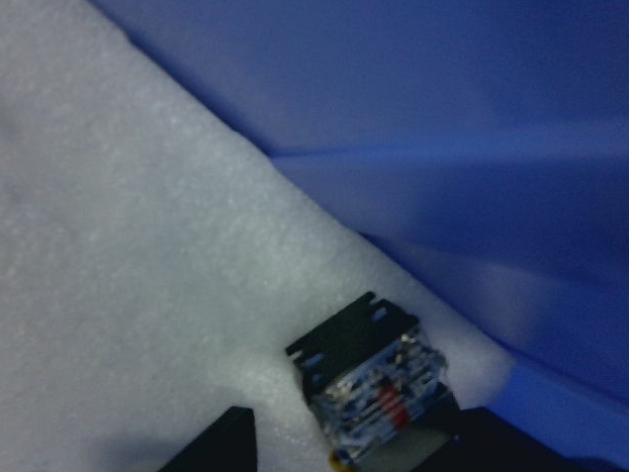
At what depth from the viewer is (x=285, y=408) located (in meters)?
0.136

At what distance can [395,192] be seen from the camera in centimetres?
8.5

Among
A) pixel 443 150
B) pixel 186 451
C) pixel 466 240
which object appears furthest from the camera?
pixel 186 451

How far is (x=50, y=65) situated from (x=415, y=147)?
82 mm

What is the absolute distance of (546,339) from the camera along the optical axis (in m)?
0.105

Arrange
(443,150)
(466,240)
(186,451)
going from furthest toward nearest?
(186,451) > (466,240) > (443,150)

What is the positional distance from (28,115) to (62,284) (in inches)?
1.50

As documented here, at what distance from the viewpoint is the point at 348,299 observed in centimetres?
13.6

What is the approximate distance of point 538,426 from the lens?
151 millimetres

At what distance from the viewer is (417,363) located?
0.128 m

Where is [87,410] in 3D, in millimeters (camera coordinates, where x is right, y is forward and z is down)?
(-56, 116, 43)

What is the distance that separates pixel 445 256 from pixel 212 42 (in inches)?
2.43

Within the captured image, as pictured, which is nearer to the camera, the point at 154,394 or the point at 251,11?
the point at 251,11

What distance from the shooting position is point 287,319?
0.131m

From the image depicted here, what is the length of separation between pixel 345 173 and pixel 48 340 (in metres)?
0.080

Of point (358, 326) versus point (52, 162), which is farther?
point (358, 326)

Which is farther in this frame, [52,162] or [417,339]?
[417,339]

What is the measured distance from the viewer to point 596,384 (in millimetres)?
113

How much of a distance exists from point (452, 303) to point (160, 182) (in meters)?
0.087

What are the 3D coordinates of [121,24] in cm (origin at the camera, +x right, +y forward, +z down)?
(-4.1, 10.1, -4.5)

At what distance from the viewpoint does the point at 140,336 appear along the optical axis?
0.117m

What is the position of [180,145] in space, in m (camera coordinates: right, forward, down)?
(-0.032, 0.112, -0.022)

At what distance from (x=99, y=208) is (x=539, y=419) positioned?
144mm
